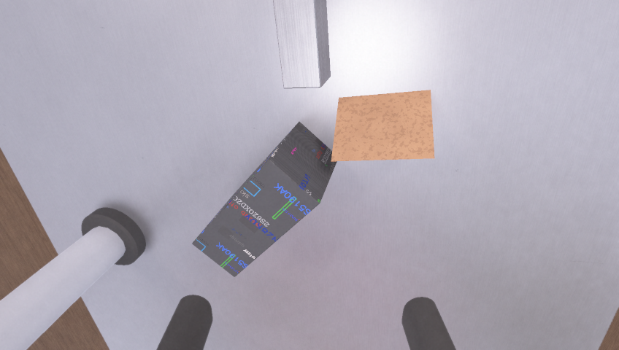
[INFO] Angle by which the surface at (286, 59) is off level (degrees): 0°
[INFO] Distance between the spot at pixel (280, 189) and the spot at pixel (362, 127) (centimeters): 8.9 cm
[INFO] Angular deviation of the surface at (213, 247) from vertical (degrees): 90°
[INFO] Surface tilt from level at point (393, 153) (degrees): 58°
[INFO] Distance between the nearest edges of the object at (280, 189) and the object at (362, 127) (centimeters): 2.0 cm
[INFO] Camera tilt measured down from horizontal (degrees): 58°
